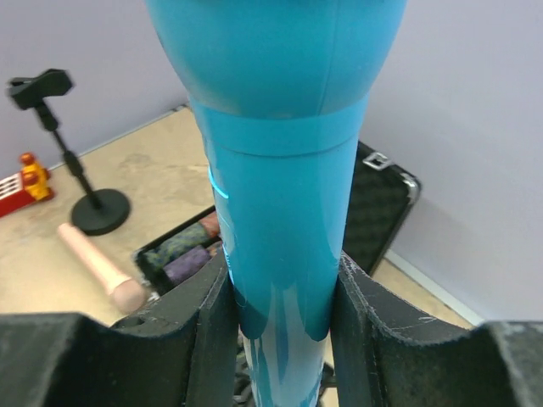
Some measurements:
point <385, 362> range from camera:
2.6 in
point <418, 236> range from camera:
22.9 in
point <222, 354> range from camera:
4.3 in
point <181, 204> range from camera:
28.7 in
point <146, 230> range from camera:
27.2 in
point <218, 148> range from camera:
2.6 in
